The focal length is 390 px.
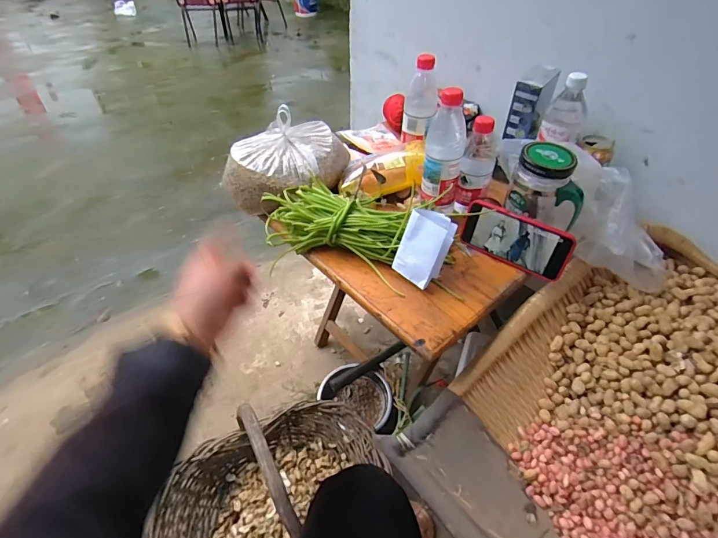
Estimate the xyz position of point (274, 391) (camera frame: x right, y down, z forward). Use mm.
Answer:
(-228, 330, 1056)

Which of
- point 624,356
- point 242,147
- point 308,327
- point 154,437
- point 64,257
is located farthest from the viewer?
point 64,257

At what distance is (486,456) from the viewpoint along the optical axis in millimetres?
550

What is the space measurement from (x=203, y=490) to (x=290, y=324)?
1.660ft

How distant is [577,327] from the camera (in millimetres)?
637

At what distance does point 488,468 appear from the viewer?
0.542 metres

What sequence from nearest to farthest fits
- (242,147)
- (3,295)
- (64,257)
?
1. (242,147)
2. (3,295)
3. (64,257)

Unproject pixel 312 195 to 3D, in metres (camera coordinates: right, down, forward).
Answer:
(-0.077, -0.122, 0.655)

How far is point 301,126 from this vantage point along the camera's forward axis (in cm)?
76.7

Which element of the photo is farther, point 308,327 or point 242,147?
point 308,327

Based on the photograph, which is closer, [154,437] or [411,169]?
[154,437]

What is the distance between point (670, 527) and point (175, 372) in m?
0.617

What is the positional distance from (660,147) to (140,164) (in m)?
2.303

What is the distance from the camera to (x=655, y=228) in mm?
680

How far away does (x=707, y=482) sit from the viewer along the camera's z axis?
19.45 inches

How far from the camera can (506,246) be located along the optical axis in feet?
2.078

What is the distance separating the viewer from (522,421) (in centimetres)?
59.1

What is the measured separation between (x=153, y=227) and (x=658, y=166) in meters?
1.739

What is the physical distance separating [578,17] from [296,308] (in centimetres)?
100.8

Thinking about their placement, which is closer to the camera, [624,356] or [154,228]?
[624,356]

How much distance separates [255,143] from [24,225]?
1544 millimetres

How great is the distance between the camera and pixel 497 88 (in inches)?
35.86

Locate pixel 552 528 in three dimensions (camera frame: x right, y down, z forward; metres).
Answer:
(0.254, 0.340, 0.513)
